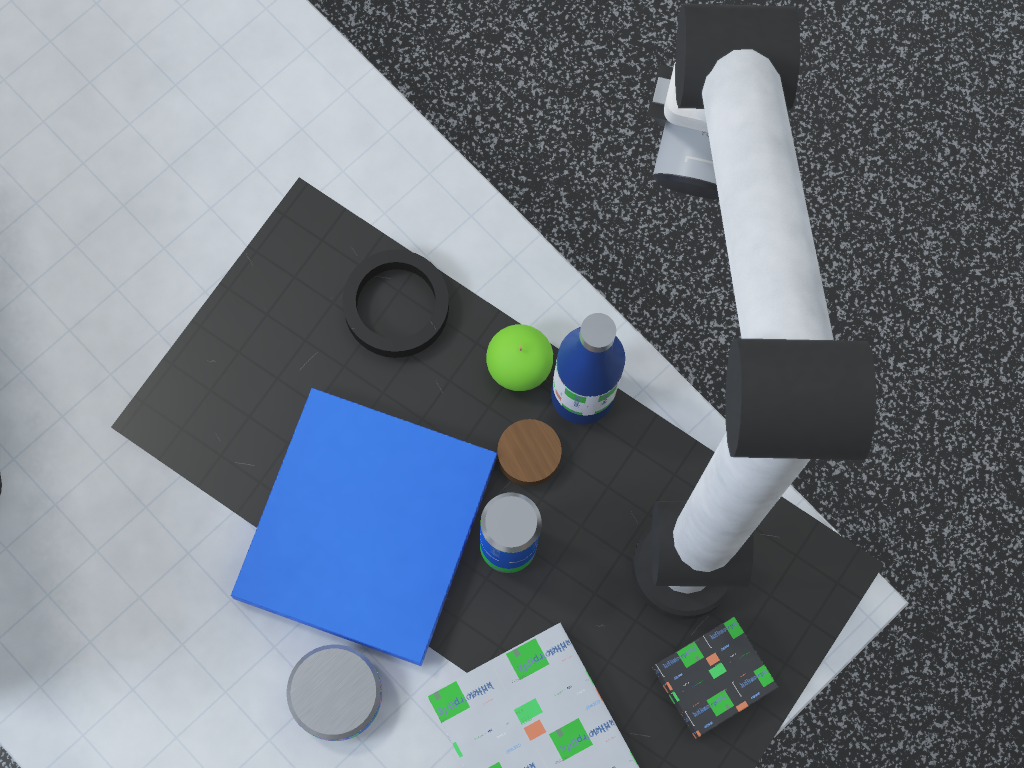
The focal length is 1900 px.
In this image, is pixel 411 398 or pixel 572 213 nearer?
pixel 411 398

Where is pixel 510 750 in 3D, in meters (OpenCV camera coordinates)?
(-0.001, 0.330, 1.715)

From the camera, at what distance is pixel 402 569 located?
5.729 ft

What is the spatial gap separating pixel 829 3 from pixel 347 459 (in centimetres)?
137.1

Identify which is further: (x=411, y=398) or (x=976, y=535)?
(x=976, y=535)

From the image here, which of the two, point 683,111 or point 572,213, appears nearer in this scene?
point 683,111

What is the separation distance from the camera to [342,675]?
171.6 centimetres

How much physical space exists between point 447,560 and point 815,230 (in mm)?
1163

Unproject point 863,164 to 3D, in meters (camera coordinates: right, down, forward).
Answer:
(0.509, -0.318, 2.755)

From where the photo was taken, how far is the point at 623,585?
5.821 ft

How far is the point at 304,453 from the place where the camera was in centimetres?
177.0

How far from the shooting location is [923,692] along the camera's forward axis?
8.455 feet

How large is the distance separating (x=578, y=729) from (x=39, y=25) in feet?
2.861

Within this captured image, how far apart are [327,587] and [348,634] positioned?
47mm

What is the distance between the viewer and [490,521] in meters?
1.650

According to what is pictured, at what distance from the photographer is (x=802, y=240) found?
120.7 centimetres

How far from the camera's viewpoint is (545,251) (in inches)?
72.87

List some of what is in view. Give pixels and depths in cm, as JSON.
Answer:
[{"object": "cylinder", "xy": [529, 452], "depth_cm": 178.0}]
